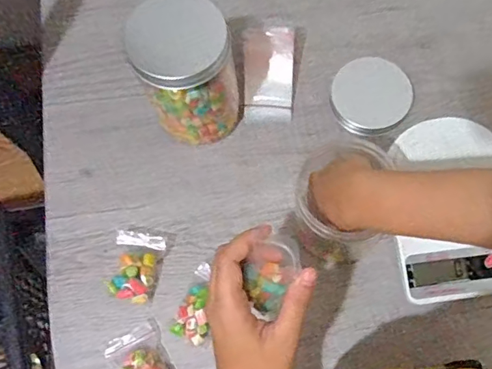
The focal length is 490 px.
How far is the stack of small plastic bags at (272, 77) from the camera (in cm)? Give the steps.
Edge pixels: (265, 21), (265, 121)
Physical span ≈ 10.8 cm
Span in the image = 121 - 21 = 100 px
Distance from the camera = focal length * physical span / span in the image = 490 * 10.8 / 100 = 52.9 cm
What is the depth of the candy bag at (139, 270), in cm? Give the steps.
Edge pixels: (146, 230), (128, 302)
Physical span ≈ 7.4 cm
Span in the image = sqrt((146 - 128)^2 + (302 - 230)^2) = 74 px
Distance from the camera = focal length * physical span / span in the image = 490 * 7.4 / 74 = 49.0 cm
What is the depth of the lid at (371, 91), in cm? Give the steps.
Edge pixels: (329, 96), (413, 96)
Physical span ≈ 9.1 cm
Span in the image = 413 - 329 = 84 px
Distance from the camera = focal length * physical span / span in the image = 490 * 9.1 / 84 = 53.1 cm
